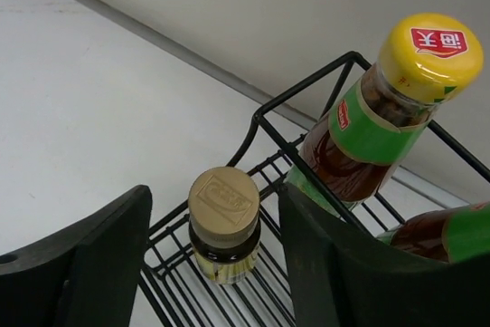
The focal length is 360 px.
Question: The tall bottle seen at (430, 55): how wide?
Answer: 33 millimetres

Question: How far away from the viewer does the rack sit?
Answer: 382 millimetres

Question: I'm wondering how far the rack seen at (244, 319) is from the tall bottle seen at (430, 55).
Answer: 345 millimetres

